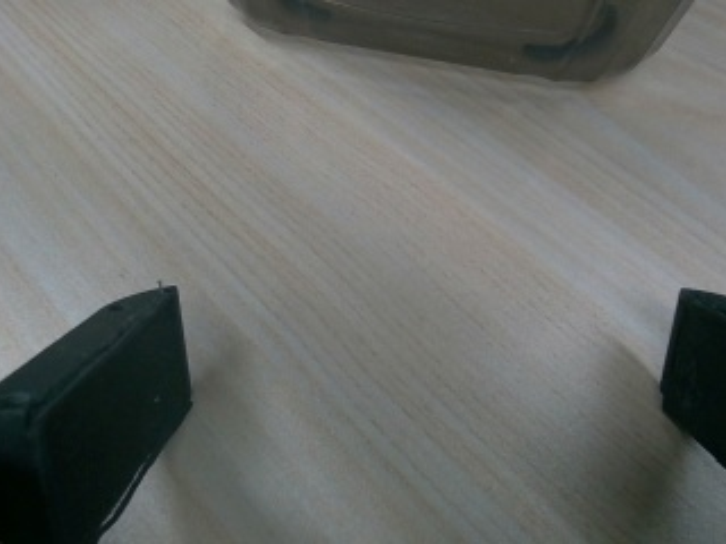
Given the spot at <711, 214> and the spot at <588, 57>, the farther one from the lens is the spot at <588, 57>.
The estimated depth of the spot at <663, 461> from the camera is 0.090 metres.
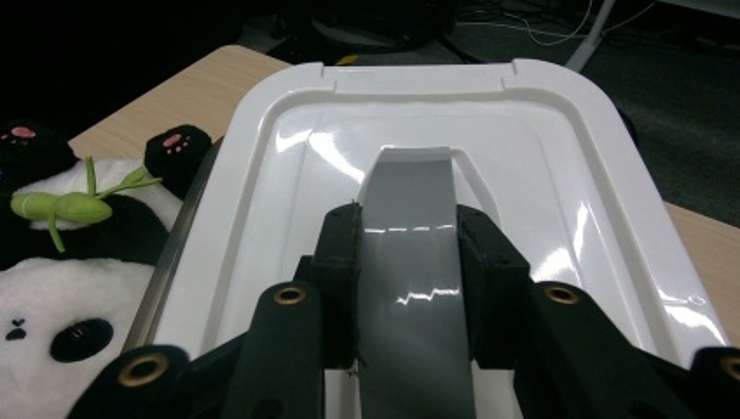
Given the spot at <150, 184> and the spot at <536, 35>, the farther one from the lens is the spot at <536, 35>.
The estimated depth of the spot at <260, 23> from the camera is 1.866 metres.
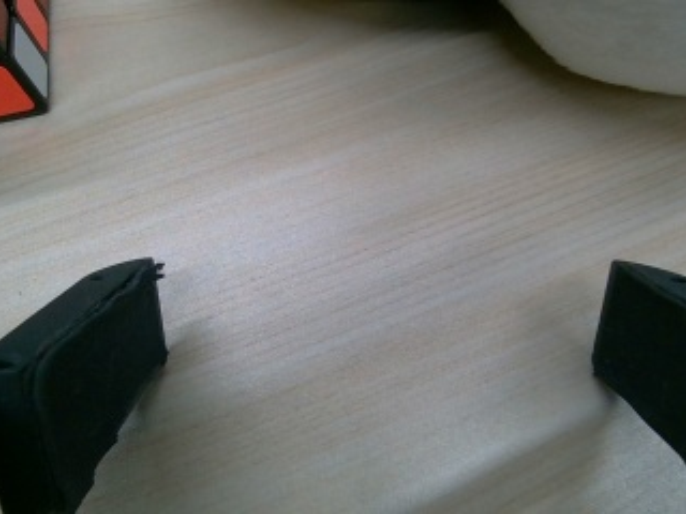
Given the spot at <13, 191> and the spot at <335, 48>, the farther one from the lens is the spot at <335, 48>.
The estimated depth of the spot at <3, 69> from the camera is 0.113 metres.
